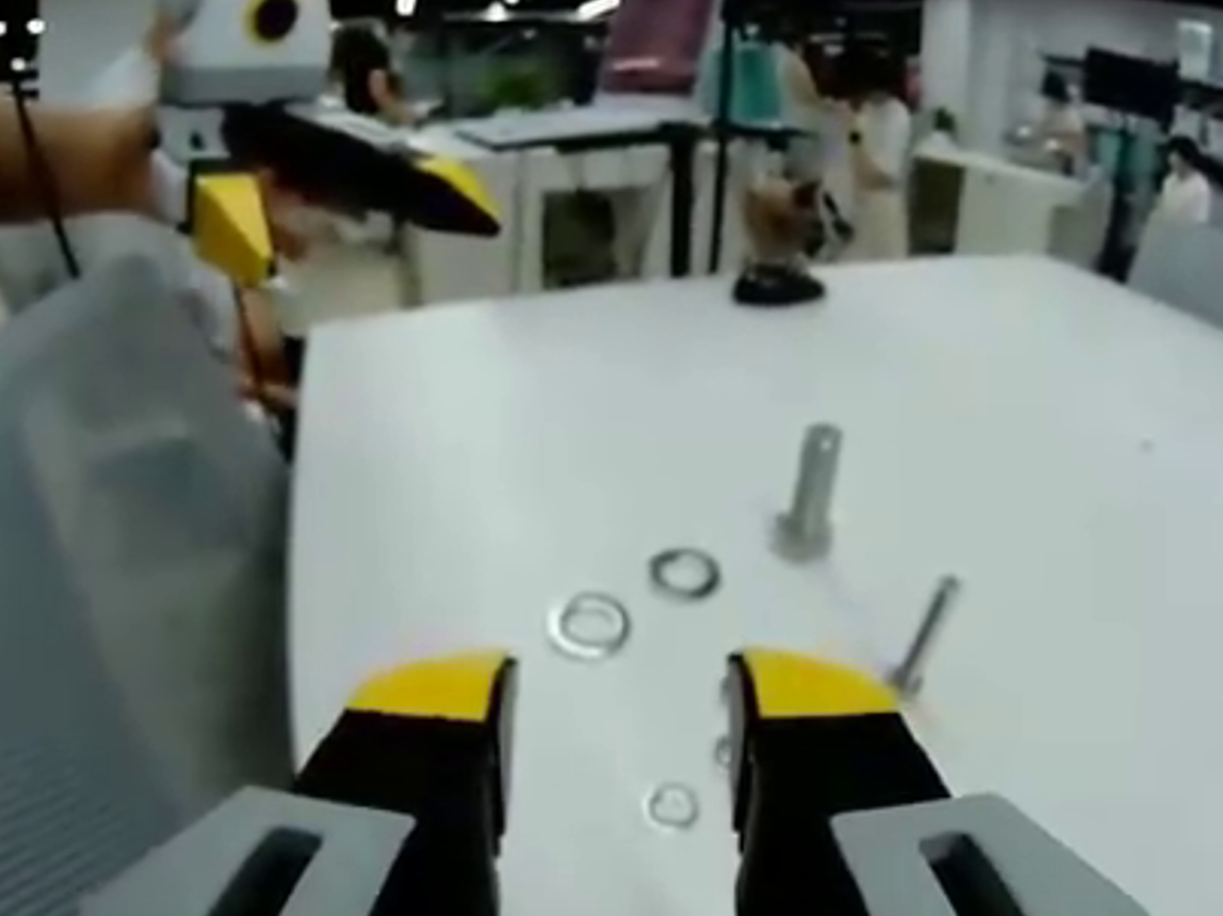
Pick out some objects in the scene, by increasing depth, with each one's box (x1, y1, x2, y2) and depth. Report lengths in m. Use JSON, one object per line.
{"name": "metal washer", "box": [643, 783, 701, 831], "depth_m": 0.182}
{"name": "metal washer", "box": [546, 591, 631, 661], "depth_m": 0.263}
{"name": "metal washer", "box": [649, 546, 722, 604], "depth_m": 0.293}
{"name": "metal bolt", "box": [774, 425, 844, 561], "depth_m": 0.295}
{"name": "white desk", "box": [913, 149, 1108, 264], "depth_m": 2.459}

